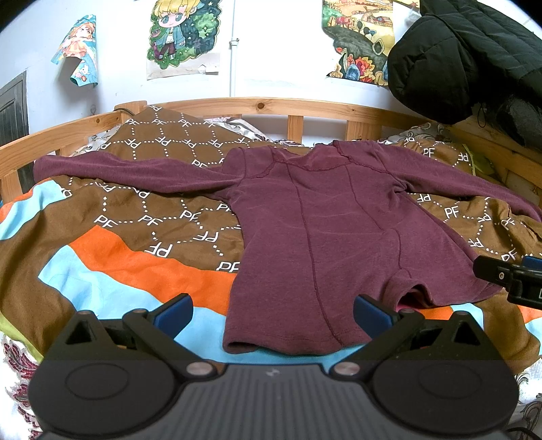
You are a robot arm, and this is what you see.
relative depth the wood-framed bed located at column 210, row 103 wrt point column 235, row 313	17.1 in
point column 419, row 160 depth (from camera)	19.5 in
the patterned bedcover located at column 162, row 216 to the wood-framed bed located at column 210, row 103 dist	18.3 in
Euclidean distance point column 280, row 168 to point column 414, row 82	15.2 in
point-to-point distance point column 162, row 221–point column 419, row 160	21.6 in
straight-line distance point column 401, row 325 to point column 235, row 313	6.8 in
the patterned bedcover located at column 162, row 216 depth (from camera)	14.6 in
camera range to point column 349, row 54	24.9 in
